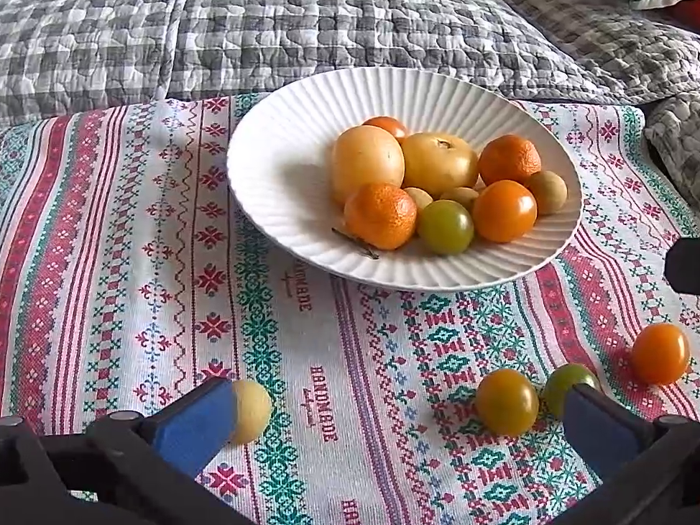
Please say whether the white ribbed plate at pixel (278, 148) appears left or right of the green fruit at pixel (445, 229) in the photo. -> left
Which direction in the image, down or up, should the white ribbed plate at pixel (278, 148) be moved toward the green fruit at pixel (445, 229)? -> down
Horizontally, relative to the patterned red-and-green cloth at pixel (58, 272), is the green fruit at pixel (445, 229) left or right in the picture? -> right
